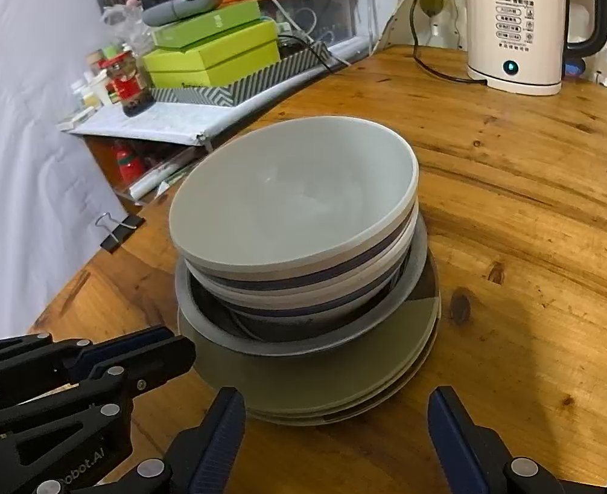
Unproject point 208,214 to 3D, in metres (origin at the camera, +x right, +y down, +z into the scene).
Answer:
(-0.045, -0.016, 0.172)

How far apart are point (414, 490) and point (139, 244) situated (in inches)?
12.14

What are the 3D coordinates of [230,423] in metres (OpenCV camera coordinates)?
(-0.022, 0.051, 0.098)

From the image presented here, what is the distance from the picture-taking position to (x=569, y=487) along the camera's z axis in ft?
0.187

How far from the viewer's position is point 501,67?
0.399 metres

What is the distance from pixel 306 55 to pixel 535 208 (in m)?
0.481

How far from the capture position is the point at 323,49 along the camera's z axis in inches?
23.82

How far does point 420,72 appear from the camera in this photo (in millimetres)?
495

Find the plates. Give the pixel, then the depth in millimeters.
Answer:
(329, 389), 157 millimeters

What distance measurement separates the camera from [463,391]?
169 mm

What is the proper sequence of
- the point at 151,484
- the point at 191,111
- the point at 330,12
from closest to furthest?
the point at 151,484
the point at 191,111
the point at 330,12

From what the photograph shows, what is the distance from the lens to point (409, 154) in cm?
15.1

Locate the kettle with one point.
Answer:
(516, 20)

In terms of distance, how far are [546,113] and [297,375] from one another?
41.7 cm

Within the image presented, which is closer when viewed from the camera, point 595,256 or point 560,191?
point 595,256

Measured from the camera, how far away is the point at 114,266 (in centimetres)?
32.0

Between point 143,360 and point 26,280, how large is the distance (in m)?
1.111

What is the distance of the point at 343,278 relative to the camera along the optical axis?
0.426 feet

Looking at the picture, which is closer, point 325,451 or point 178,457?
point 178,457
